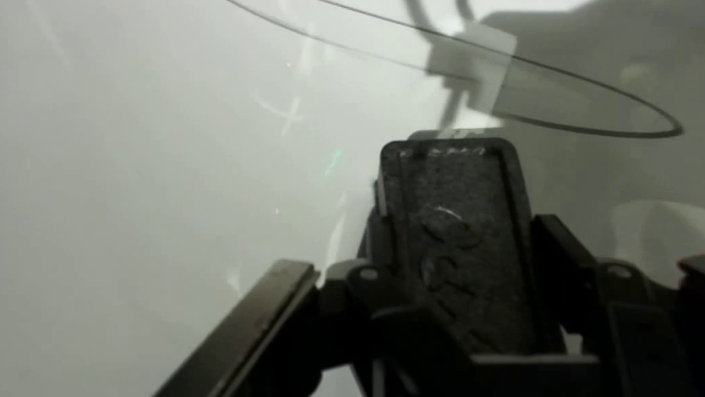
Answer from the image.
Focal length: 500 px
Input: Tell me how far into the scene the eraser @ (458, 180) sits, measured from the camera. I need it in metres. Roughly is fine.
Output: ~0.17m
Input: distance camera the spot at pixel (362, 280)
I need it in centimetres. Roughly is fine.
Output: ~12cm
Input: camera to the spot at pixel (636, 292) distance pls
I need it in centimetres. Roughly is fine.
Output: ~11cm
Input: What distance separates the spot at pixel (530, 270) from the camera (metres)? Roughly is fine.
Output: ~0.15m
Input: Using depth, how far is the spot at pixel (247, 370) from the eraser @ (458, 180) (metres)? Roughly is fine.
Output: ~0.10m
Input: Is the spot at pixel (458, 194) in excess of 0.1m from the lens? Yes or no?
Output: yes
